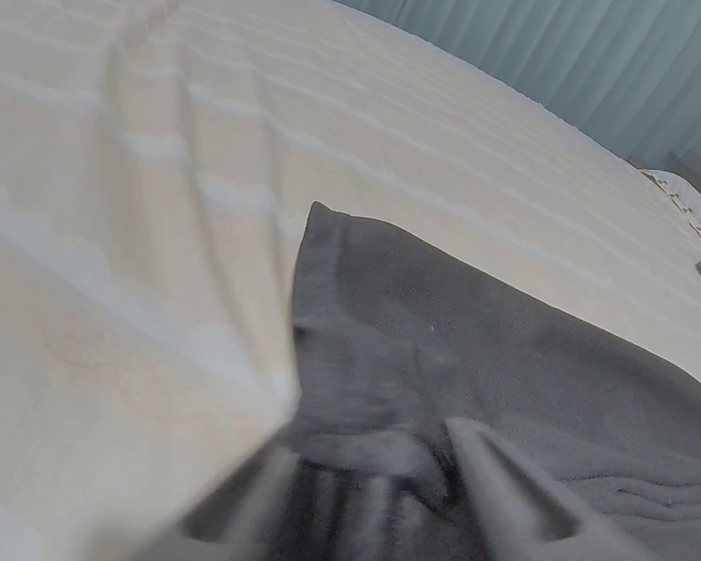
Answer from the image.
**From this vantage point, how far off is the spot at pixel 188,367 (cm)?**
9.4 centimeters

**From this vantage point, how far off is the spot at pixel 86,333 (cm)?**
8.7 centimeters

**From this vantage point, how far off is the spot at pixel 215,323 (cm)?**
10.7 centimeters

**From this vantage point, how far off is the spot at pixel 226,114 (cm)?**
18.5 centimeters

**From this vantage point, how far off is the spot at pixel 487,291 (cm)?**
15.2 centimeters

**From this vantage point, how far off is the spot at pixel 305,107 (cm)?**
23.1 centimeters

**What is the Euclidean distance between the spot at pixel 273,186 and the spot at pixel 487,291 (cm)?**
11.6 centimeters

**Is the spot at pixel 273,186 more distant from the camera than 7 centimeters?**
yes

